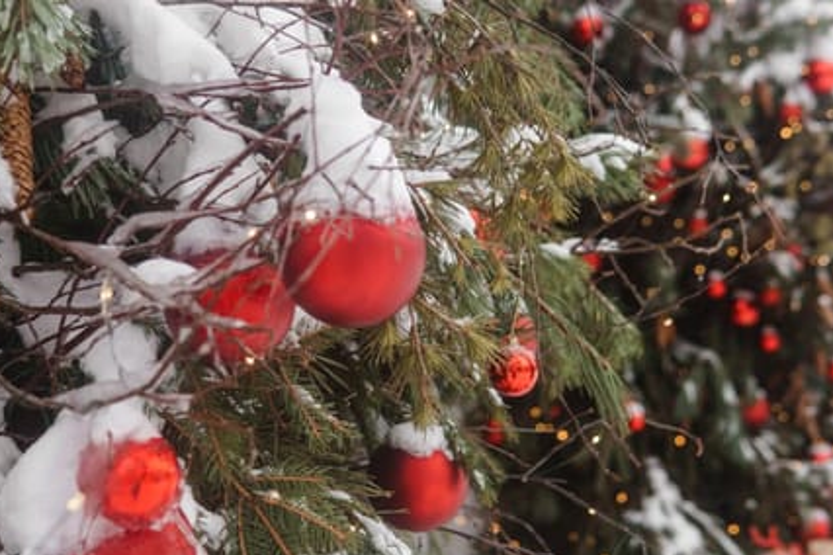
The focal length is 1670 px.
| width (the red christmas ball ornament near (354, 268)) (metres) | 0.1 |
| the pine cone near (18, 145) depth value (metres) | 1.3 |
| the pine cone near (18, 145) size along longest axis (metres) | 0.1 |
| depth at the red christmas ball ornament near (354, 268) (metres) | 1.2 |
